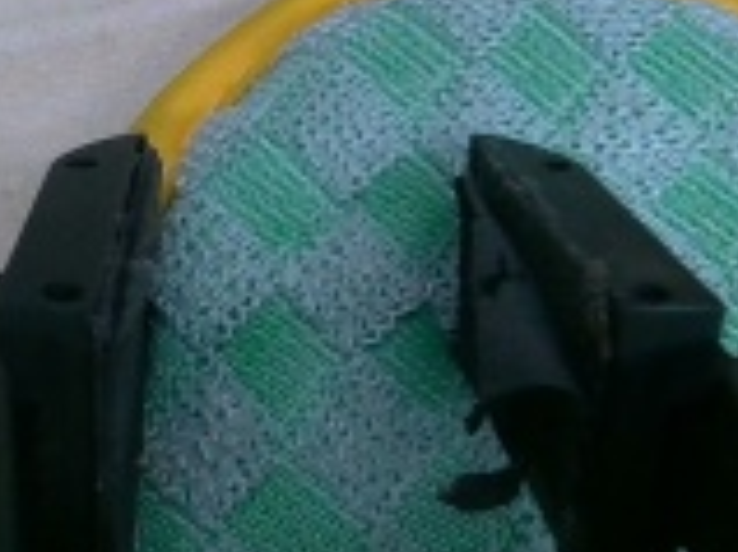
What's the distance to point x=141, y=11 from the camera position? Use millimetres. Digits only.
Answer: 132
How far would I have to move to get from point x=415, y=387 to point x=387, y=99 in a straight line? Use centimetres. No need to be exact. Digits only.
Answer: 3
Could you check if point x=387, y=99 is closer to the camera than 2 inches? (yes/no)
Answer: no
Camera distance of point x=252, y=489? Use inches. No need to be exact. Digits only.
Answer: 4
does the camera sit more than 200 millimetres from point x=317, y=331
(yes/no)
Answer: no
